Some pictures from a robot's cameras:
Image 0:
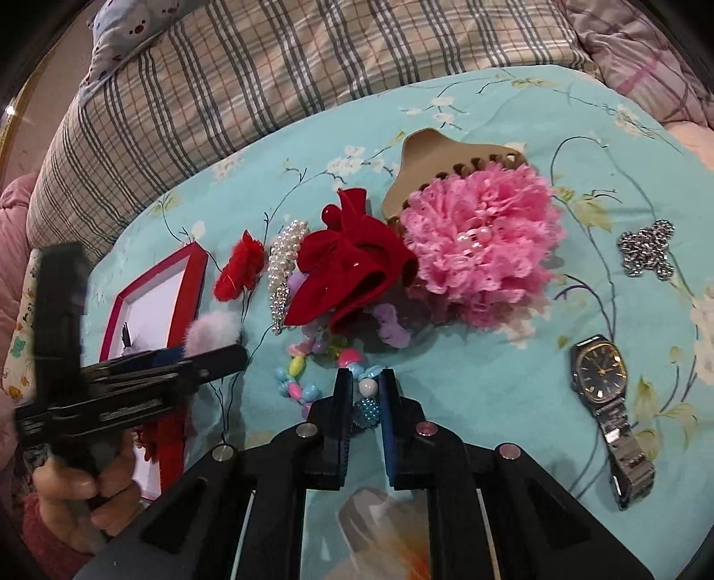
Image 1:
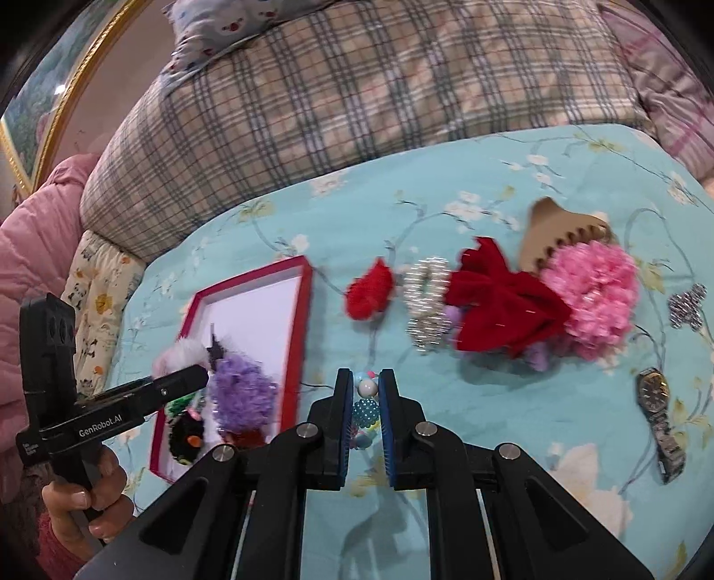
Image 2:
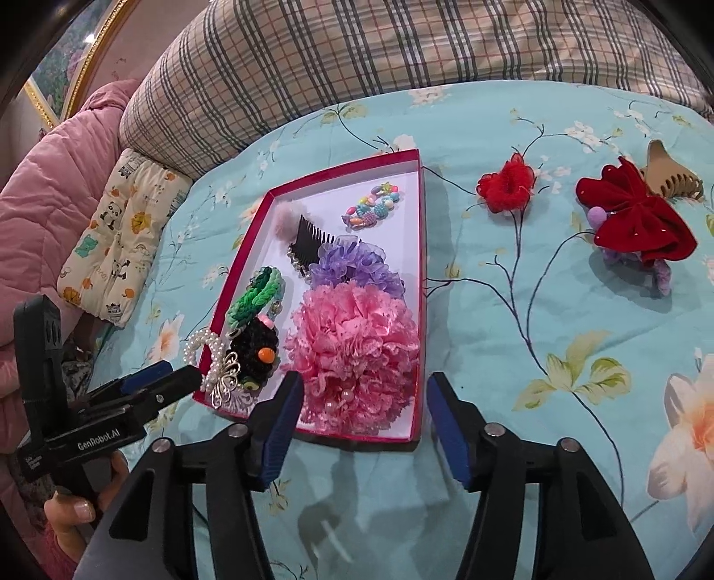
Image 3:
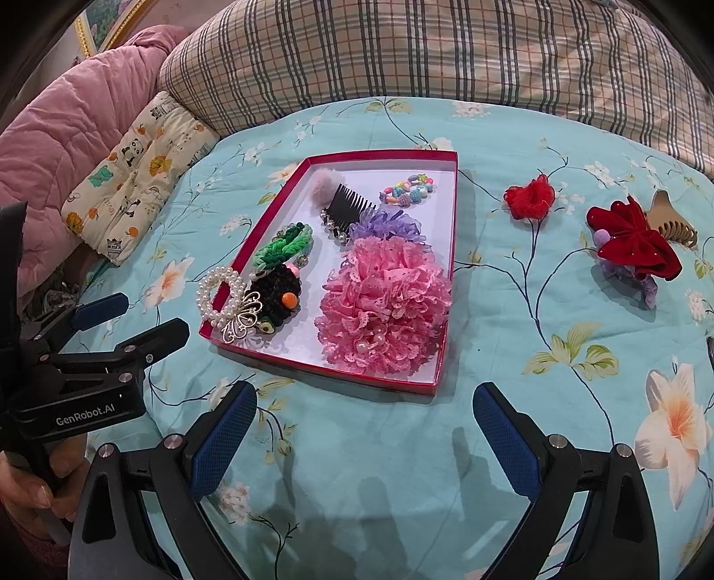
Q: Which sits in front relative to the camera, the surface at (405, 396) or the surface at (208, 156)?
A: The surface at (405, 396)
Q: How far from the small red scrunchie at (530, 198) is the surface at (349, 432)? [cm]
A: 26.5 cm
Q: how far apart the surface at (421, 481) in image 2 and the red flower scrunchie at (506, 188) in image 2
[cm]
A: 22.6 cm
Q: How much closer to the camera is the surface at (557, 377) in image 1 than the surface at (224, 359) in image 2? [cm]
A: 7.7 cm
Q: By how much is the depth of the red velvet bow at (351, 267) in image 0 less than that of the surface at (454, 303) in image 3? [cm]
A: 9.3 cm
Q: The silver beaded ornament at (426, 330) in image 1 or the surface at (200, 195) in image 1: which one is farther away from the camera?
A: The surface at (200, 195) in image 1
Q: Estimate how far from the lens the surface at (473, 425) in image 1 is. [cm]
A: 15.7 cm
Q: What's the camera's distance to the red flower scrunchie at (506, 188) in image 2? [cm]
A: 19.3 cm
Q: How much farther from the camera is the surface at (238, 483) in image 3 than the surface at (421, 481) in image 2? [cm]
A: 2.7 cm
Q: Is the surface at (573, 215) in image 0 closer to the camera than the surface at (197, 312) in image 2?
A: Yes
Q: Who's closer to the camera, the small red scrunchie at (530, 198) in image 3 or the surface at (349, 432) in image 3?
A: The surface at (349, 432) in image 3
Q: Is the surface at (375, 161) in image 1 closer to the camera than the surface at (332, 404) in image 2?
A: No
